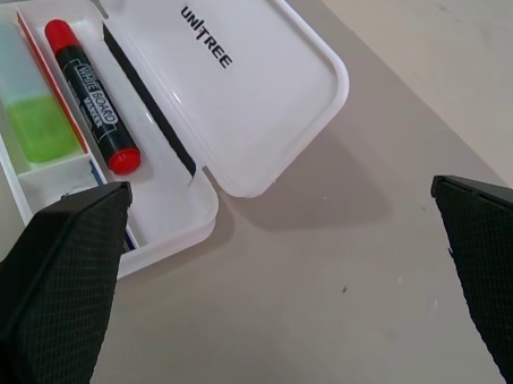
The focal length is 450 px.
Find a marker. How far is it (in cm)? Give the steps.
Pixel: (121, 154)
Edges: (78, 103), (105, 89)
Size in pixels = √((105 − 78)² + (103 − 89)²) = 30 px
Actual size ≈ 1.7 cm
Depth = focal length × actual size / size in pixels = 450 × 1.7 / 30 = 25.5 cm
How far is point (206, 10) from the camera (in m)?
0.259
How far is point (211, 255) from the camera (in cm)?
23.1
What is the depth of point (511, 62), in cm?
42.6
